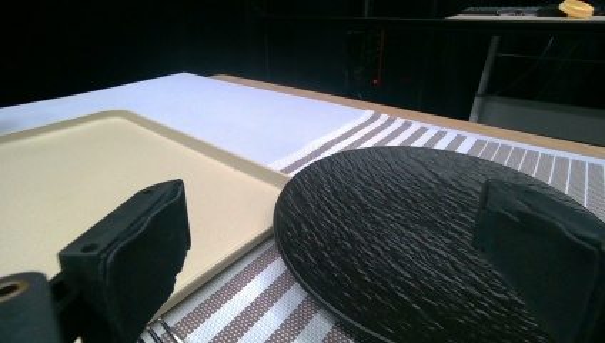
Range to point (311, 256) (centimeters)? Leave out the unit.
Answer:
18.2
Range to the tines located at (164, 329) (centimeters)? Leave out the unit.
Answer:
16.1
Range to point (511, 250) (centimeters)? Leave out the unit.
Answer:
7.7
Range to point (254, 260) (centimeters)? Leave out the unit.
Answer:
20.5
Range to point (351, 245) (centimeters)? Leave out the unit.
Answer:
20.0
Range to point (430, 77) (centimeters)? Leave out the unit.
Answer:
174.0
